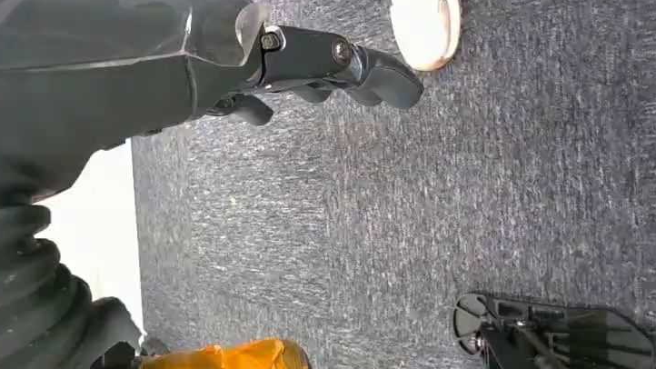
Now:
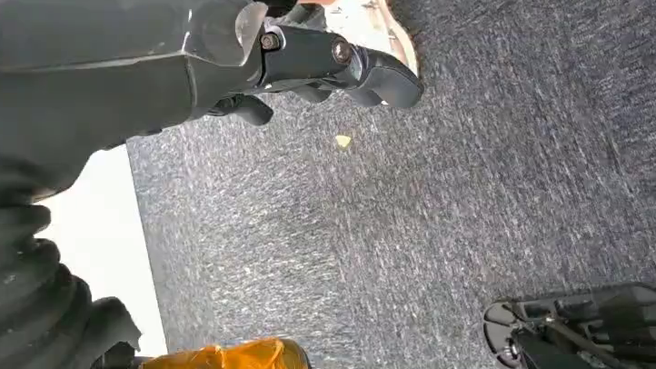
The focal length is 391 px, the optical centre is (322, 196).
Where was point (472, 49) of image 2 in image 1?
[522, 33]
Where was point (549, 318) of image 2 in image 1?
[520, 322]
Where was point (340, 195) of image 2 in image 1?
[343, 151]
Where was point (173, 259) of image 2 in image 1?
[157, 171]
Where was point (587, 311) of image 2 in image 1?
[556, 322]
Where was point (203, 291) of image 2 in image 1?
[184, 210]
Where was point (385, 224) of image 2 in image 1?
[383, 191]
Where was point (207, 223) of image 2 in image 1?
[199, 143]
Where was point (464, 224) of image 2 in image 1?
[462, 212]
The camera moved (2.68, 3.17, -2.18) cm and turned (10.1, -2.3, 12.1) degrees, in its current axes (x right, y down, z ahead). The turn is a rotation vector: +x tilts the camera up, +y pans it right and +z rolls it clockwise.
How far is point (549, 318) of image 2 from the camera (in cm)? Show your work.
Same point in image 1: (520, 322)
Lens distortion: small
With the camera's turn undone = (520, 322) rotated by (-10.1, 2.3, -12.1) degrees = (586, 355)
Parallax in x = 586 − 549 = 37 px
Pixels from centre = 586 − 322 = 264 px
Depth = (focal length × move right − pixels from centre × move ahead) / parallax = (391 × 2.68 − 264 × (-2.18)) / 37 = (1047.88 − (-575.52)) / 37 = 1623.4 / 37 = 43.9 cm
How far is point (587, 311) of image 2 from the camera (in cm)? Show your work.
Same point in image 1: (556, 322)
Lens distortion: small
With the camera's turn undone = (556, 322) rotated by (-10.1, 2.3, -12.1) degrees = (625, 347)
Parallax in x = 625 − 587 = 38 px
Pixels from centre = 625 − 322 = 303 px
Depth = (focal length × move right − pixels from centre × move ahead) / parallax = (391 × 2.68 − 303 × (-2.18)) / 38 = (1047.88 − (-660.54)) / 38 = 1708.42 / 38 = 45.0 cm
